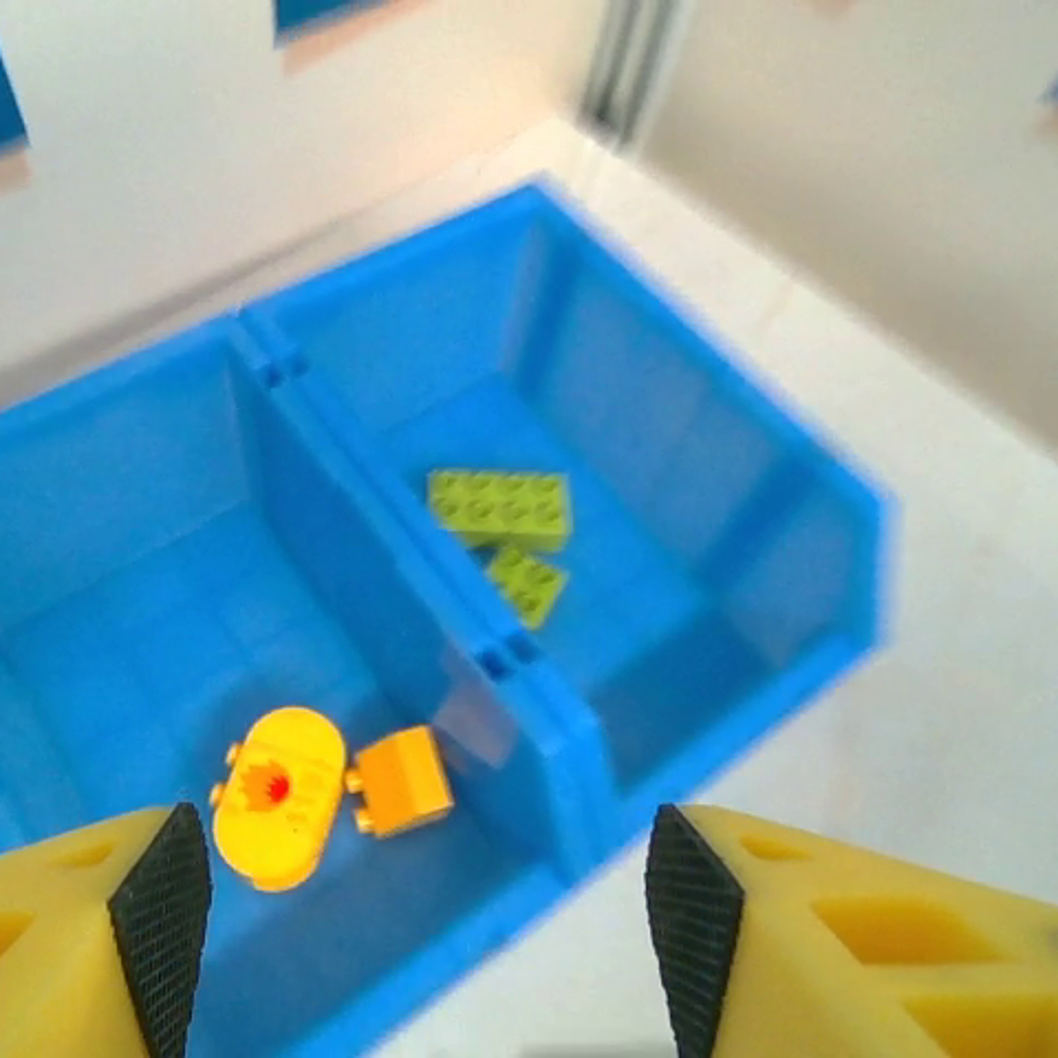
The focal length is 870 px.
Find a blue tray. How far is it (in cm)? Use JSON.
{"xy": [184, 545], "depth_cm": 39.9}
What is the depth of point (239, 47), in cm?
38.8
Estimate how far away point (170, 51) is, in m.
0.367
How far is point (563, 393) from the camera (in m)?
0.429
